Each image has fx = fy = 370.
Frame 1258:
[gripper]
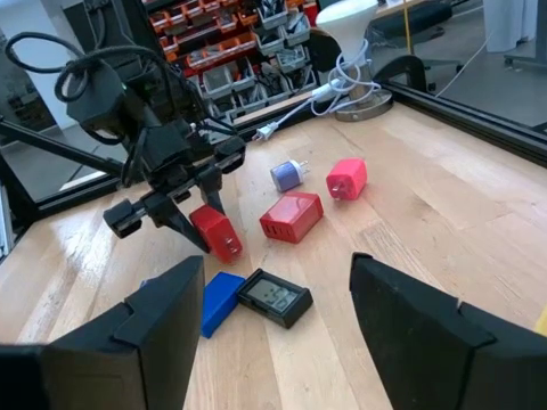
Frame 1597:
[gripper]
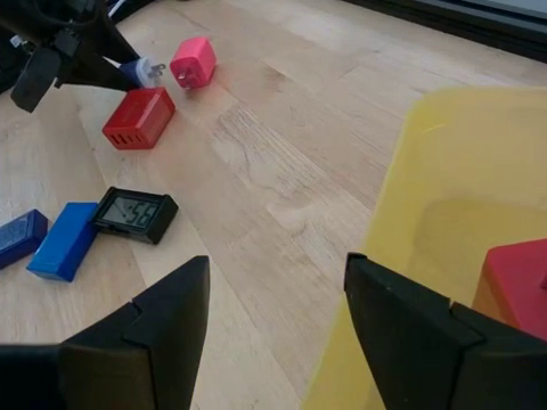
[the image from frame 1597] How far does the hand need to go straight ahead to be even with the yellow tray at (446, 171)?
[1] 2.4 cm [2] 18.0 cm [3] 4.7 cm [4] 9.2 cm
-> 4
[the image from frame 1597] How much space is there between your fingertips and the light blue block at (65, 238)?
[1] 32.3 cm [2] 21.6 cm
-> 2
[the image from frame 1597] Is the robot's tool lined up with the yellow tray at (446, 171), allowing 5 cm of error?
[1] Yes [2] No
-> 2
